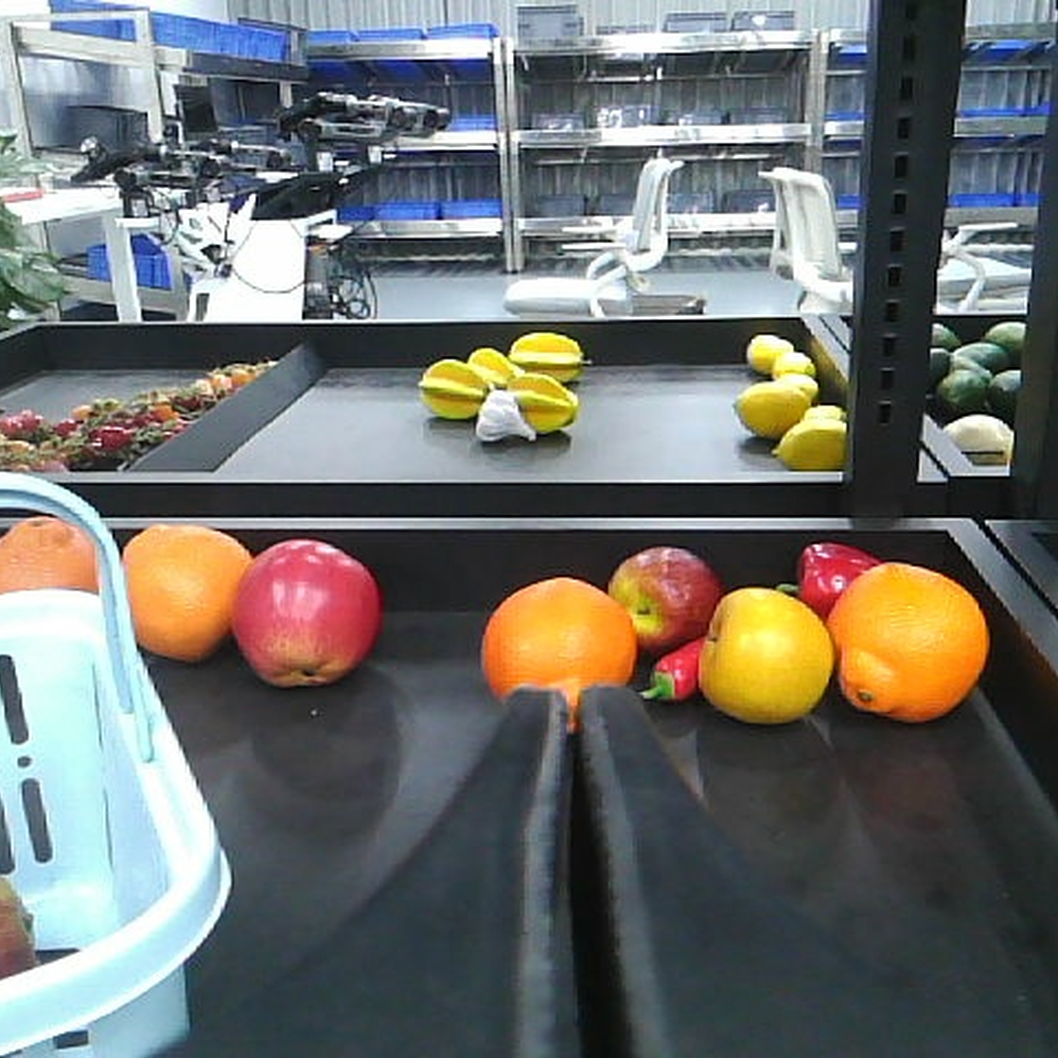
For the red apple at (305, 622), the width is 9 cm.
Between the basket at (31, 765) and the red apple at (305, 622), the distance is 20 cm.
